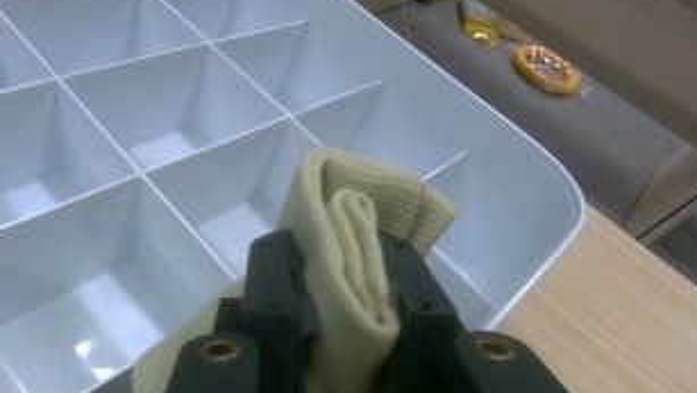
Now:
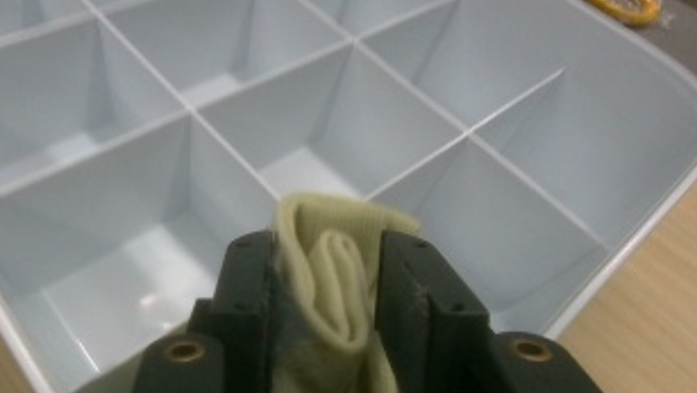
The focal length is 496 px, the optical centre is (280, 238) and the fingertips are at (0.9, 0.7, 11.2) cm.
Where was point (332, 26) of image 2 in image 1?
[272, 102]
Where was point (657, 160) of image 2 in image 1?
[538, 233]
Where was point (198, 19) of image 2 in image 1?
[152, 86]
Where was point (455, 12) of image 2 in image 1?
[380, 96]
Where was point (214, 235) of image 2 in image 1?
[156, 284]
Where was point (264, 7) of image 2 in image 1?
[212, 81]
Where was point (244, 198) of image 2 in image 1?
[185, 253]
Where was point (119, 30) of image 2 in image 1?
[77, 96]
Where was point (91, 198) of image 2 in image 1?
[43, 250]
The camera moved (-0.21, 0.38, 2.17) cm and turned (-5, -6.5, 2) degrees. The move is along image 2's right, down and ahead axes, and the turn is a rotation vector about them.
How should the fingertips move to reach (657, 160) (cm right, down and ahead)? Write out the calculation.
Same point in image 1: (538, 233)
Lens distortion: small
With the camera's turn undone = (538, 233) rotated by (5, 6.5, -2) degrees = (615, 177)
Shift in x = 615 − 657 = -42 px
Pixels from centre = 615 − 280 = 335 px
Depth = (focal length × move right − pixels from centre × move ahead) ÷ shift = (496 × (-0.21) − 335 × 2.17) ÷ (-42) = (-104.16 − 726.95) ÷ (-42) = -831.11 ÷ (-42) = 19.8 cm
Right of the camera ≈ 15.2 cm
Down from the camera ≈ -3.2 cm
Offset = (right, down, depth) − fingertips = (15.2, -3.2, 19.8) − (0.9, 0.7, 11.2) = (14.3, -3.9, 8.6) cm
Between the fingers? no
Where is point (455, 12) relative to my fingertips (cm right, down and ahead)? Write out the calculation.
Same point in image 1: (380, 96)
Lens distortion: small
With the camera's turn undone = (380, 96) rotated by (5, 6.5, -2) degrees = (438, 38)
Shift in y = 38 − 12 = 26 px
Pixels from centre = 38 − 238 = -200 px
Depth = (focal length × move down − pixels from centre × move ahead) ÷ shift = (496 × 0.38 − (-200) × 2.17) ÷ 26 = (188.48 − (-434)) ÷ 26 = 622.48 ÷ 26 = 23.9 cm
Right of the camera = (x − centre x) × depth ÷ focal length = (455 − 280) × 23.9 ÷ 496 = 8.4 cm
Down from the camera = (y − centre y) × depth ÷ focal length = (12 − 238) × 23.9 ÷ 496 = -10.9 cm
Offset = (right, down, depth) − fingertips = (8.4, -10.9, 23.9) − (0.9, 0.7, 11.2) = (7.5, -11.6, 12.7) cm
Between the fingers? no
